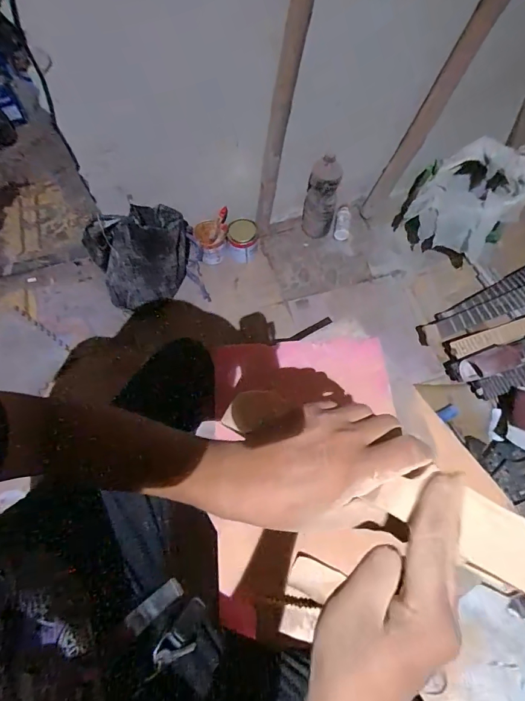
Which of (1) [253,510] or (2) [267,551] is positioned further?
(2) [267,551]

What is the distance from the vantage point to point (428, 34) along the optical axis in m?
1.036

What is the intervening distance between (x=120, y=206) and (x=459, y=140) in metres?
1.173

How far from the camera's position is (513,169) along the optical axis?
1.152 m

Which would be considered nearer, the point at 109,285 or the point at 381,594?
the point at 381,594

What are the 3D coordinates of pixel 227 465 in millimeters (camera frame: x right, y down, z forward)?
(-26, 86, 296)

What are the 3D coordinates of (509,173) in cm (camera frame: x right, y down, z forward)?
(72.2, -51.9, 116.2)

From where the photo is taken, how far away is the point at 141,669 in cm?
43.1

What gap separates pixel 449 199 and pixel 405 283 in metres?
0.285

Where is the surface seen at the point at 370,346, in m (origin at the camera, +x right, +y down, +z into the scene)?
(0.213, -0.008, 0.780)

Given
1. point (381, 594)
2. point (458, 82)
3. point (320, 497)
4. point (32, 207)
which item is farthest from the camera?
point (32, 207)

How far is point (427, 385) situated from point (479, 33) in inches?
37.56

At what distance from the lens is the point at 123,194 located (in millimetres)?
1163

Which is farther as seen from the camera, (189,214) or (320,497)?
(189,214)

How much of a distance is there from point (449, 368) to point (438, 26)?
89.8 cm

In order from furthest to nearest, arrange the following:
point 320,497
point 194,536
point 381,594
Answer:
1. point 194,536
2. point 320,497
3. point 381,594

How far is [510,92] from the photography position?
1.262 metres

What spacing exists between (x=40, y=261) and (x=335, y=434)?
4.437ft

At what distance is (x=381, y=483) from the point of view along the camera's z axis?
0.890 feet

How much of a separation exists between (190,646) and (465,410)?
3.169ft

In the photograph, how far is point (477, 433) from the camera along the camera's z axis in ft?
3.642

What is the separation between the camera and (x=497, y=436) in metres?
1.089

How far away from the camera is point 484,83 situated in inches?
47.39
